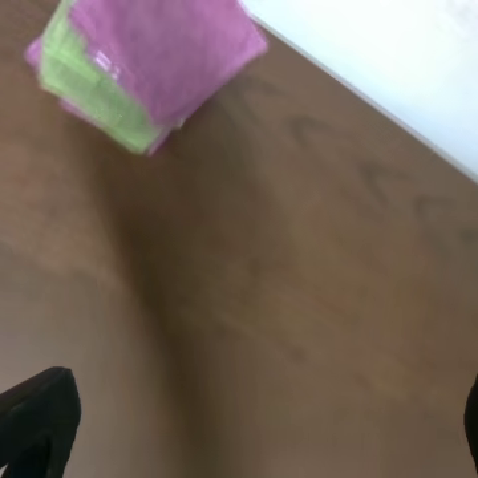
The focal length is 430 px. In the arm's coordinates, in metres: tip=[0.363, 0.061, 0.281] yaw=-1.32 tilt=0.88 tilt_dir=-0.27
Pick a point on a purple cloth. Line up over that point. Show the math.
Purple cloth: at (173, 47)
Going straight down, the gripper lands at: (74, 368)
Gap right in the picture ≈ 0.033 m
Gap up in the picture ≈ 0.252 m
Picture right, in the arm's axes = (cos(yaw), sin(yaw)) = (cos(-1.32), sin(-1.32)) = (0.248, -0.969)
Picture up, in the arm's axes = (-sin(yaw), cos(yaw)) = (0.969, 0.248)
Move = gap right × picture right + gap up × picture up = 0.033 × (0.248, -0.969) + 0.252 × (0.969, 0.248) = (0.252, 0.031) m
Goal = tip + move = (0.363, 0.061) + (0.252, 0.031) = (0.615, 0.092) m
Distance to move = √(0.252² + 0.031²) = 0.254 m
Lined up already (within 0.02 m)? 0.254 ≥ 0.02, so no
